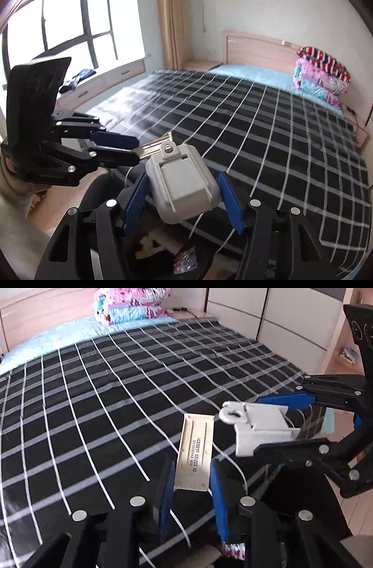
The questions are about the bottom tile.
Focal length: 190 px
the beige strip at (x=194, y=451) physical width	2.3 centimetres
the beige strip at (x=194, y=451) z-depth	13.5 centimetres
